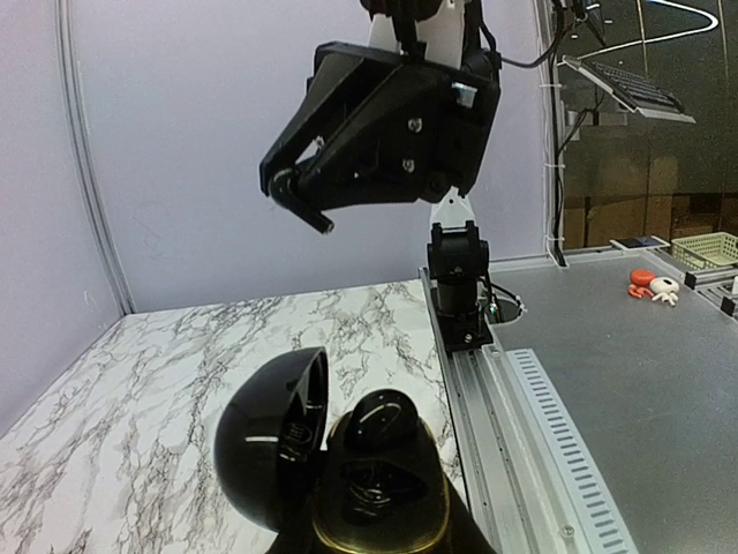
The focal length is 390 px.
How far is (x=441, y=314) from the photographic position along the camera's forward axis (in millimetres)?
591

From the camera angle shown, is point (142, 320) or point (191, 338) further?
point (142, 320)

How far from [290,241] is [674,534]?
2.558ft

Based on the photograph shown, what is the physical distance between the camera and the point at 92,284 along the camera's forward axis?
0.742m

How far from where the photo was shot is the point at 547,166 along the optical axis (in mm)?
706

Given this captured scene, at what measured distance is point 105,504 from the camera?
1.017 ft

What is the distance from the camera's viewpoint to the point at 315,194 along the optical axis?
13.9 centimetres

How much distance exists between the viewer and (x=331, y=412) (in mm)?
434

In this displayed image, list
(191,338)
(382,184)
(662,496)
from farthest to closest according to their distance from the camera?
(191,338)
(662,496)
(382,184)

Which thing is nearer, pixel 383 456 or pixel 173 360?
pixel 383 456

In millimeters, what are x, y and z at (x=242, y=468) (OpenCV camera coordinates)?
(-25, 35, 66)

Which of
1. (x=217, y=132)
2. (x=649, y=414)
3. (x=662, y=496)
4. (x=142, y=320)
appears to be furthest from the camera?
(x=142, y=320)

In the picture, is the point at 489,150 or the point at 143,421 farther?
the point at 489,150

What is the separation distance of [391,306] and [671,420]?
0.470m

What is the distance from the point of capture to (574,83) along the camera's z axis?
62.9 cm

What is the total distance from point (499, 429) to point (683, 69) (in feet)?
10.121

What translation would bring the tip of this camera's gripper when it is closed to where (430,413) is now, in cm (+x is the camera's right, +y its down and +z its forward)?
(6.0, 9.0, 32.2)

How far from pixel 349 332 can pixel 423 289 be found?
18.5 cm

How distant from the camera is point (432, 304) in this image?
66.2 centimetres

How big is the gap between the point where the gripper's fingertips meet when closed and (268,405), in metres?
0.042

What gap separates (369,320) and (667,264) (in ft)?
2.047

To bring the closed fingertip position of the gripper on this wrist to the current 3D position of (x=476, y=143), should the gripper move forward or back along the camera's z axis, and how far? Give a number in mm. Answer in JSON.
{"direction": "forward", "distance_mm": 83}

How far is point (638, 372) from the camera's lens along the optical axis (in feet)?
1.331

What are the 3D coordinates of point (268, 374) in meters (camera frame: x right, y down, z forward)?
(-0.023, 0.019, 0.080)

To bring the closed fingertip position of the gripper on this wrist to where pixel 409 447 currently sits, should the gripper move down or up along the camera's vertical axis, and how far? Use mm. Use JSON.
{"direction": "up", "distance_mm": 19}

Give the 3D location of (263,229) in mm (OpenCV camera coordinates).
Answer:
(-235, -116, 783)

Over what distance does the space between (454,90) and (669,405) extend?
16.25 inches
